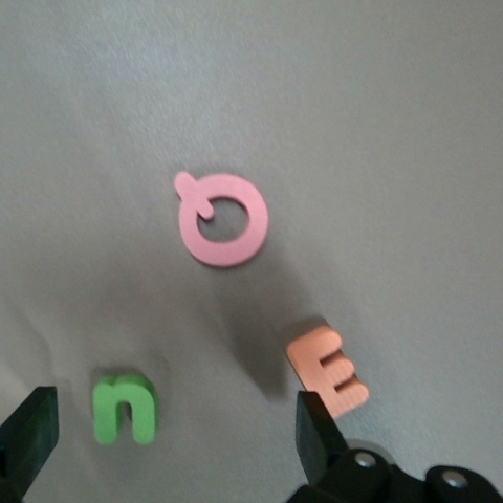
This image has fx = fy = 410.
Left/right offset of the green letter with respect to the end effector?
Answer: 1.6 cm left
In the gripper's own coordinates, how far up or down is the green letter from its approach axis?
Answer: 1.3 cm up
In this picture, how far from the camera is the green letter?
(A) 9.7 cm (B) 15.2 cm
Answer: (B) 15.2 cm
